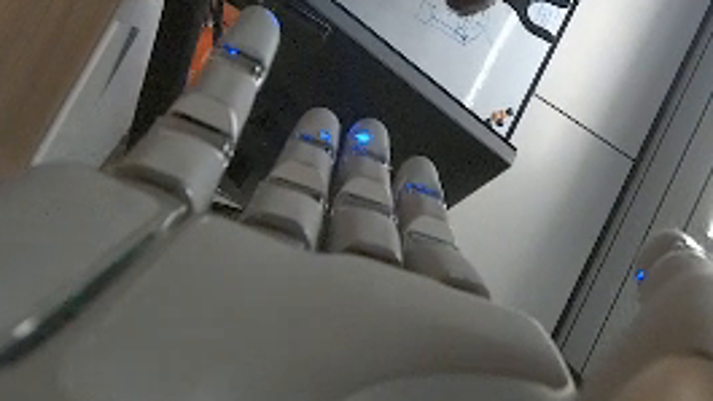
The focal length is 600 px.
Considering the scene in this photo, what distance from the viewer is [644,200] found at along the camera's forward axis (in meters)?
2.830

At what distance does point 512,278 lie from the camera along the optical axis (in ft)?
10.203

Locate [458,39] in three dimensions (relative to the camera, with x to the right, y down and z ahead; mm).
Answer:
(459, -666, 2596)

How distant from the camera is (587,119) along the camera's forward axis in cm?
301.2

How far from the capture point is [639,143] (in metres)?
3.041

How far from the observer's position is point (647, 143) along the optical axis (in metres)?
3.009

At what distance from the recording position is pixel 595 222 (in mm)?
3097

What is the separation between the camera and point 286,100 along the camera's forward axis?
35.85 inches

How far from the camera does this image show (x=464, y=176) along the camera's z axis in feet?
2.896

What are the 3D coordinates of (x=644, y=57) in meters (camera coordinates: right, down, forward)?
(1.577, -0.718, 2.975)

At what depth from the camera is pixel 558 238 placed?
309.6 cm
